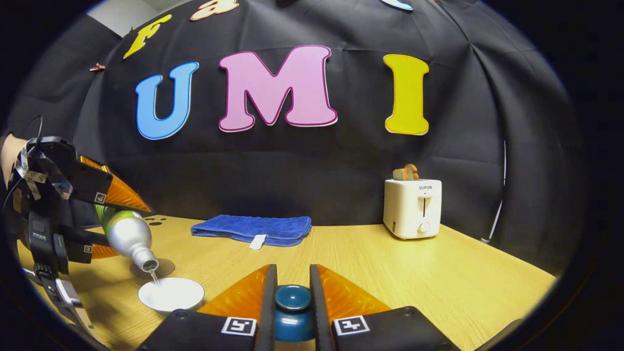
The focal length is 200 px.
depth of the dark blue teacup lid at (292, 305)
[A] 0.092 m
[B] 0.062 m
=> [A]
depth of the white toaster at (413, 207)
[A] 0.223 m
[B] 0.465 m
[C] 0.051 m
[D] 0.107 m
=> [B]
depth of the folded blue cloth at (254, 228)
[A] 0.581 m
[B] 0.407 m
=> [A]
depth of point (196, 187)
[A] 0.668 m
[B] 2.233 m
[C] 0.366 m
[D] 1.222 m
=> [A]
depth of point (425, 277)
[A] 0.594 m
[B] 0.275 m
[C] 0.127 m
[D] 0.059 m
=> [B]
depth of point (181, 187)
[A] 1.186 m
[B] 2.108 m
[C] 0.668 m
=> [C]
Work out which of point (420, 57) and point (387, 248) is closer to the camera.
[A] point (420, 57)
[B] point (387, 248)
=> [B]
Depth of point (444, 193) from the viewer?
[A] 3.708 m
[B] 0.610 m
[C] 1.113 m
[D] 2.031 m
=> [B]
